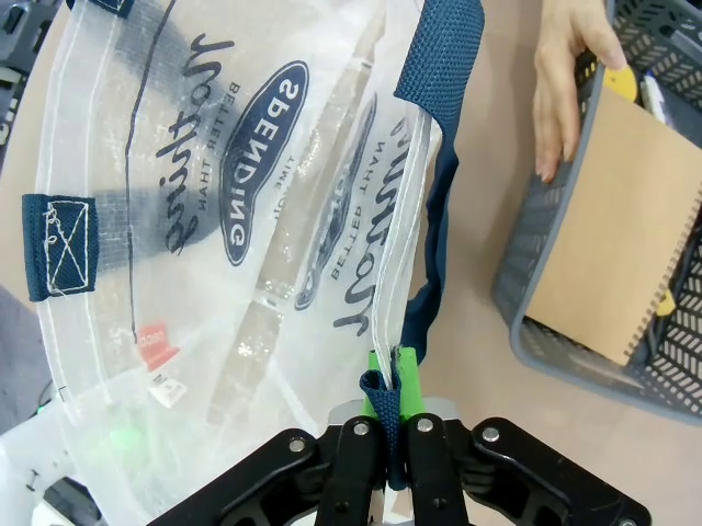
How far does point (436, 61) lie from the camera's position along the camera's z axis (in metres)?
0.099

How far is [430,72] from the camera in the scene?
0.326 feet

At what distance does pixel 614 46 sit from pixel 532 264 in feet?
0.527

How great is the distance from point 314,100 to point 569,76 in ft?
0.686

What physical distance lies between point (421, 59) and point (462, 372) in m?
0.327

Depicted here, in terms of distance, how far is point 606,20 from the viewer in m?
0.186

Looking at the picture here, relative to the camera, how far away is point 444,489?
7.4 centimetres

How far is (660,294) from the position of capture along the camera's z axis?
31.1 cm

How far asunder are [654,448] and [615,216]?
0.320m

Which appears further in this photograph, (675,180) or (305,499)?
(675,180)

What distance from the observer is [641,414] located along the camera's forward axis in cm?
35.8

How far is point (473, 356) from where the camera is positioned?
14.42 inches

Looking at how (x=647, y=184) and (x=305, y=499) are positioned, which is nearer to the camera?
(x=305, y=499)

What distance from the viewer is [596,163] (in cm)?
30.3

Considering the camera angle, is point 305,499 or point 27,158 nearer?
point 305,499

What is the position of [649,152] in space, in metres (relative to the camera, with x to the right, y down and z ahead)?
(0.289, -0.115, 0.293)

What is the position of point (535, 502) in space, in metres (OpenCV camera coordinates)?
(0.043, 0.054, 0.074)

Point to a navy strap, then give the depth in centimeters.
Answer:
(394,363), 12.1 centimeters
